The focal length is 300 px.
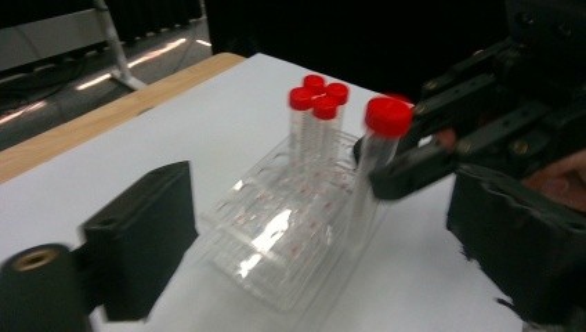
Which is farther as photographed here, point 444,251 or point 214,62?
point 214,62

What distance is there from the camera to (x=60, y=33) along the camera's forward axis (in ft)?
4.584

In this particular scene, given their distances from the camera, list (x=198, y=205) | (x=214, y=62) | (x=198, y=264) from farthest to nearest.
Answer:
(x=214, y=62)
(x=198, y=205)
(x=198, y=264)

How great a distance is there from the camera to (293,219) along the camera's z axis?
0.225 meters

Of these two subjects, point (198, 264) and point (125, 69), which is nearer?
point (198, 264)

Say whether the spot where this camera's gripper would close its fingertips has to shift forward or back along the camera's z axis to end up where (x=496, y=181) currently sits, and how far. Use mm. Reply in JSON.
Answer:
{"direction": "back", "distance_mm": 43}

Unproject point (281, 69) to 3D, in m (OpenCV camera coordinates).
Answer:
(-0.022, -0.178, 0.551)

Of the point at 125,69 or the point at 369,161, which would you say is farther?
the point at 125,69

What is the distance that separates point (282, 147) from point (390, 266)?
0.488 feet

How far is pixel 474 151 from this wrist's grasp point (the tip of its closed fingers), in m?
0.081

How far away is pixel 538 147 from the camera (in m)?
0.132

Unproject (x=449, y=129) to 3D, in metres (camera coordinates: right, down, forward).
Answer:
(0.096, -0.023, 0.183)

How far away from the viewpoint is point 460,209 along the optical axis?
3.12 inches

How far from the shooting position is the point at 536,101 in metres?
0.149

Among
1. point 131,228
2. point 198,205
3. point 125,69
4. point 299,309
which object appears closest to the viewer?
point 131,228

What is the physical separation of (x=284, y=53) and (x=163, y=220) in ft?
4.570

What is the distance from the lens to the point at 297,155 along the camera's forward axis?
0.278 metres

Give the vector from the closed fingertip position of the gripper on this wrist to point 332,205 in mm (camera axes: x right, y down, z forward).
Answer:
(21, 23, 123)

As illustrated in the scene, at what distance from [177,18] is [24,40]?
46.86 inches

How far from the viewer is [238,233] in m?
0.214

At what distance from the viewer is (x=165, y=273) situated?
8.5 cm

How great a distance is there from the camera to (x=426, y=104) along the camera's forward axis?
0.579ft

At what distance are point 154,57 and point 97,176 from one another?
74.42 inches

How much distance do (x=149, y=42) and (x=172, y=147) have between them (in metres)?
2.125

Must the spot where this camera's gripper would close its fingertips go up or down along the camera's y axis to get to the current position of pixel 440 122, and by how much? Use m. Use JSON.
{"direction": "up", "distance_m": 0.034}

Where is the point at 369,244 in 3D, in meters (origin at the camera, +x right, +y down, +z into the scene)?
(0.074, 0.075, 0.292)

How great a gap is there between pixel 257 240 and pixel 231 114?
0.276 m
